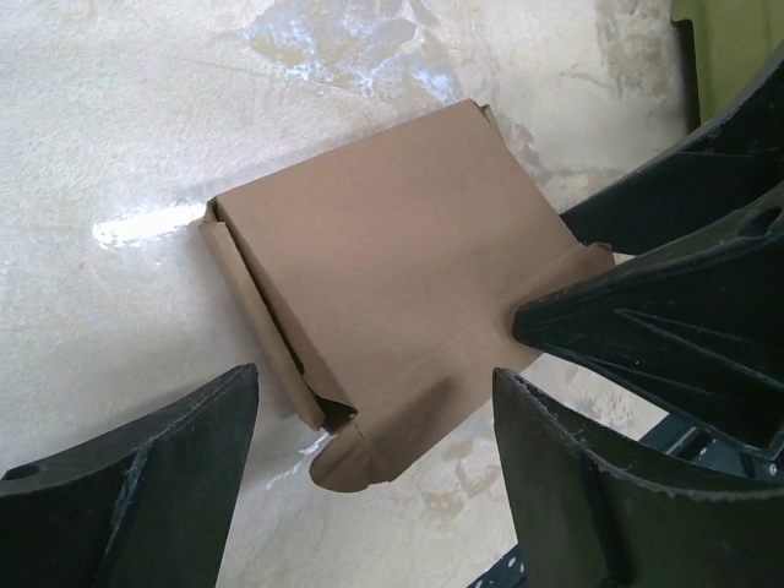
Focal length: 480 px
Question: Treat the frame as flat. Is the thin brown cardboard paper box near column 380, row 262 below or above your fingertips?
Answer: Above.

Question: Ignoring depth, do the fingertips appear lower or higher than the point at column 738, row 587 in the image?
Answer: Higher.

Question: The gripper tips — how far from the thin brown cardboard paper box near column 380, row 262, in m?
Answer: 0.04 meters.

